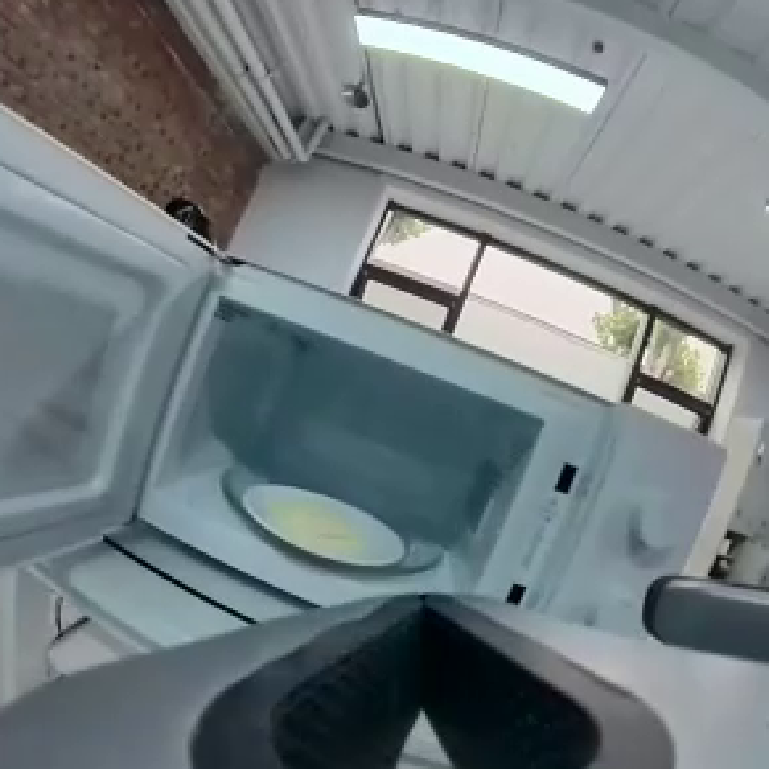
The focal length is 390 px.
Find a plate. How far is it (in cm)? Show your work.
Location: (299, 516)
Edge pixels: (243, 495), (403, 558)
Size in the image = √((403 − 243)² + (558 − 495)²) = 172 px
Physical size ≈ 14.6 cm
Depth = focal length × physical size ÷ size in the image = 390 × 14.6 ÷ 172 = 33.1 cm
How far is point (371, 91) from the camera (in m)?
2.154
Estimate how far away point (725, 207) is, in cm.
195.4
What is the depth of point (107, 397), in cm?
21.1
